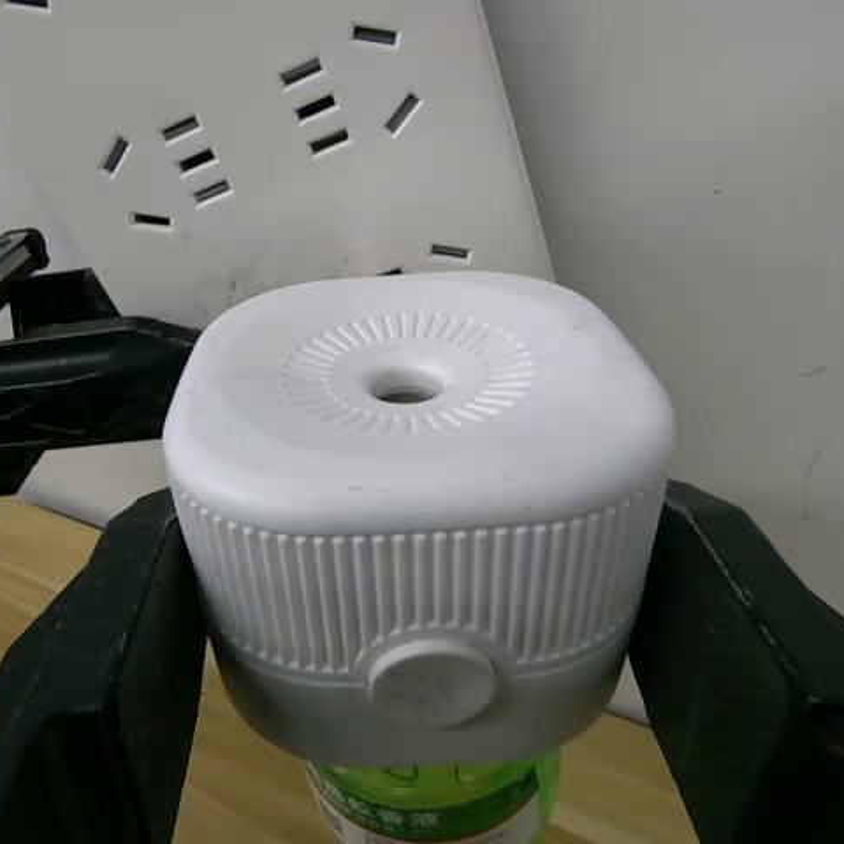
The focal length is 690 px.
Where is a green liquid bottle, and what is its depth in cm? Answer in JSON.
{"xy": [463, 804], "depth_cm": 8.9}
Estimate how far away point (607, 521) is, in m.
0.066
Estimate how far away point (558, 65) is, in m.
0.140
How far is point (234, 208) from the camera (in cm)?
12.6
